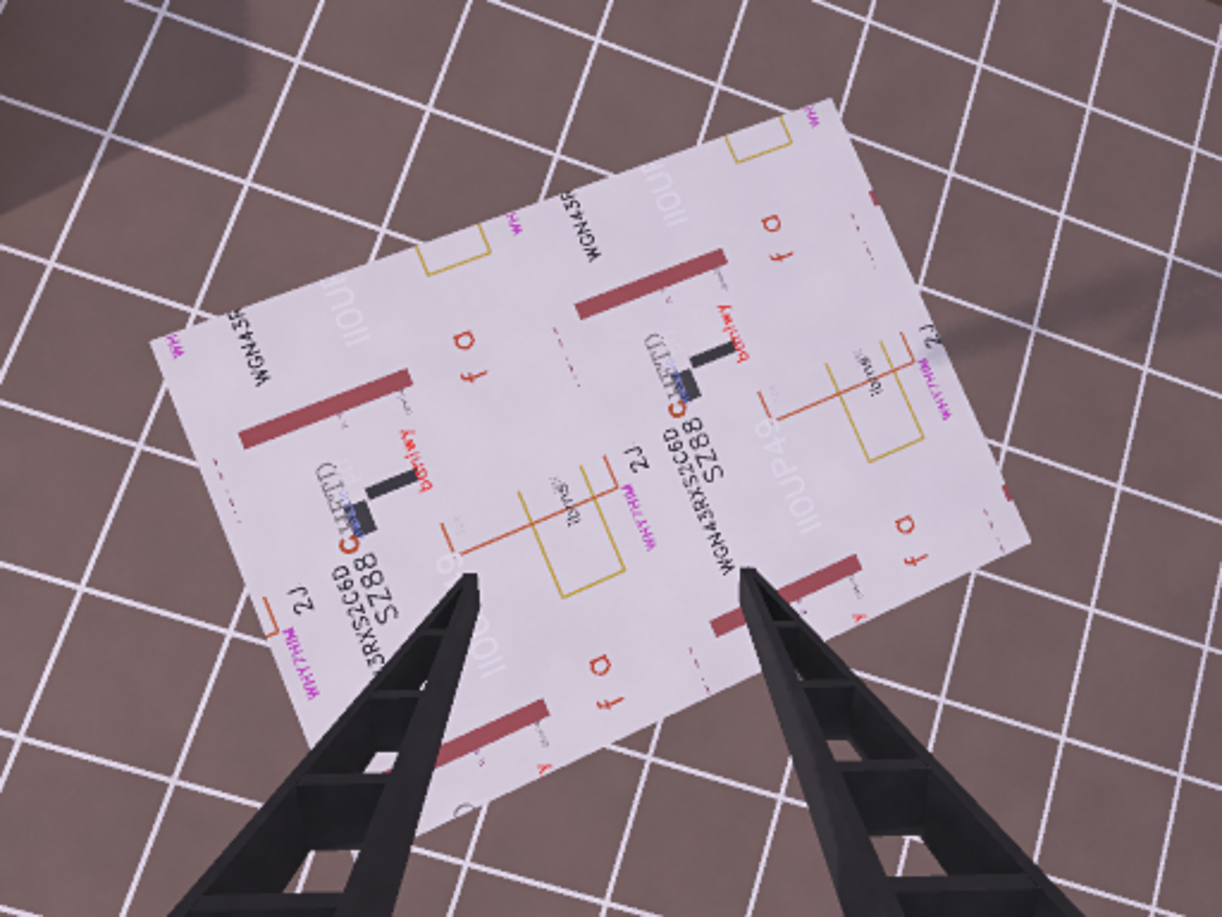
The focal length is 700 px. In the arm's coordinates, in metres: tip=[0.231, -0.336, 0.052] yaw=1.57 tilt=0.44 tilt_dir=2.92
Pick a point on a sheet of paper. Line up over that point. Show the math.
Sheet of paper: at (593, 447)
Going straight down, the gripper lands at: (584, 566)
Offset right in the image ≈ 0.005 m
Offset up in the image ≈ 0.047 m
Image right, in the arm's axes = (cos(yaw), sin(yaw)) = (cos(1.57), sin(1.57)) = (0.001, 1.000)
Image up, in the arm's axes = (-sin(yaw), cos(yaw)) = (-1.000, 0.001)
Move = offset right × image right + offset up × image up = 0.005 × (0.001, 1.000) + 0.047 × (-1.000, 0.001) = (-0.047, 0.005) m
Goal = tip + move = (0.231, -0.336) + (-0.047, 0.005) = (0.184, -0.331) m
Length of the move = √((-0.047)² + 0.005²) = 0.047 m
Lined up before moving (within 0.02 m)? 0.047 ≥ 0.02, so no
